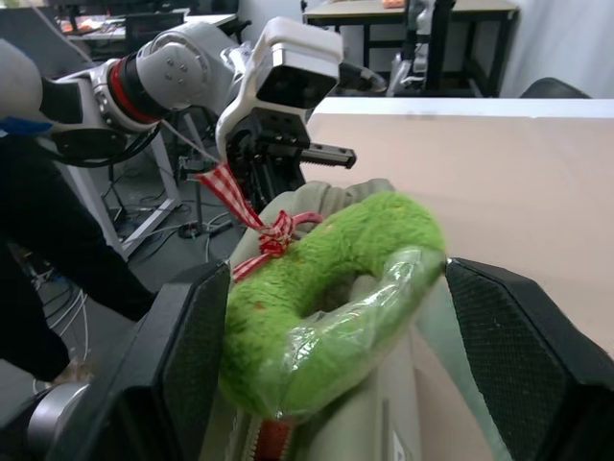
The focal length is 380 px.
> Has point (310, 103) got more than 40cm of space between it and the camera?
no
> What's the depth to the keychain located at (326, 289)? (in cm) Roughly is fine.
Roughly 12cm.
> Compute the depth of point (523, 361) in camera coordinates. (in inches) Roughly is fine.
About 3in from the camera.
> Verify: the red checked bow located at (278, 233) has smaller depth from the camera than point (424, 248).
no
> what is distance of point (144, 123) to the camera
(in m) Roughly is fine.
Approximately 0.34m.
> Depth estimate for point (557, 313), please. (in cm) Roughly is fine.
It's about 7cm away.
